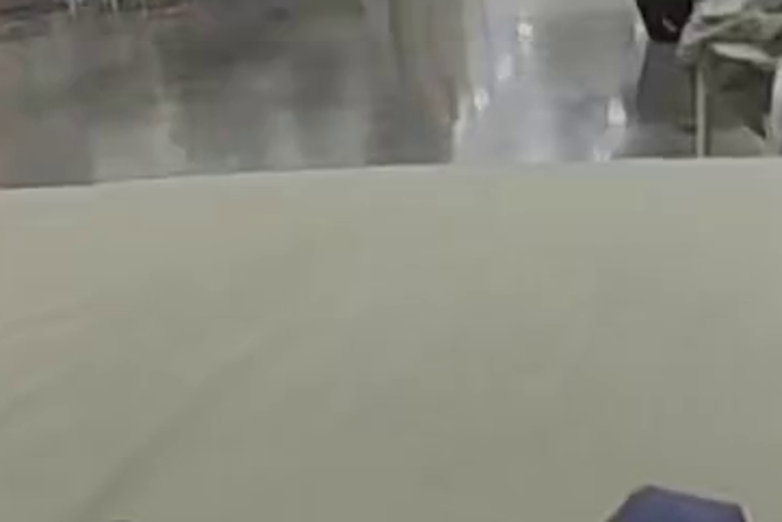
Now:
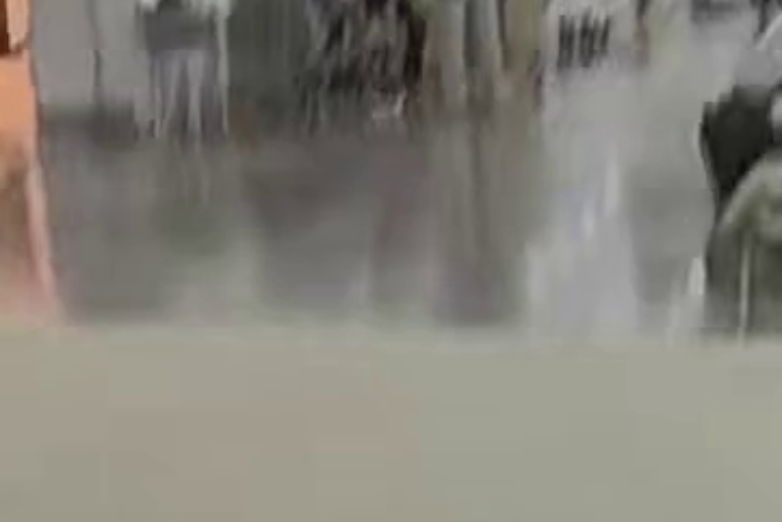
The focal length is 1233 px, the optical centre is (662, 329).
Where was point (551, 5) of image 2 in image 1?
out of view
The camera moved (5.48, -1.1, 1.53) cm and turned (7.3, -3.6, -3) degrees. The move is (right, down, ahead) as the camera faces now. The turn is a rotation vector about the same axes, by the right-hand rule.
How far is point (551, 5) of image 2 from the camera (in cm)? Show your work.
In image 1: out of view, so can't triangulate
Depth ≈ 797.7 cm
